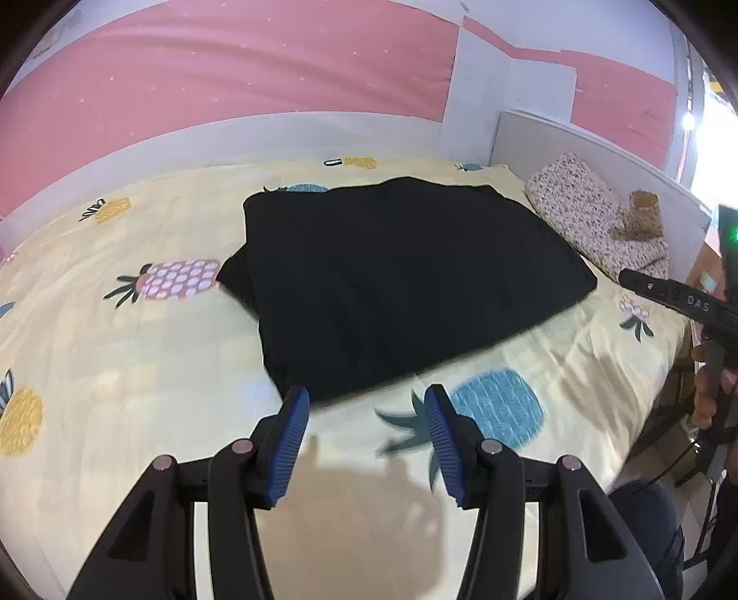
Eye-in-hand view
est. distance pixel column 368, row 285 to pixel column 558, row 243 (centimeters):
37.7
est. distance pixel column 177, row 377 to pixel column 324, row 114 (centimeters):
82.8
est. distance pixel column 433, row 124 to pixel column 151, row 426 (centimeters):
115.3
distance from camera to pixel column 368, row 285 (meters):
0.239
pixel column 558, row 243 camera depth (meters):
0.392
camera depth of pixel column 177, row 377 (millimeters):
223
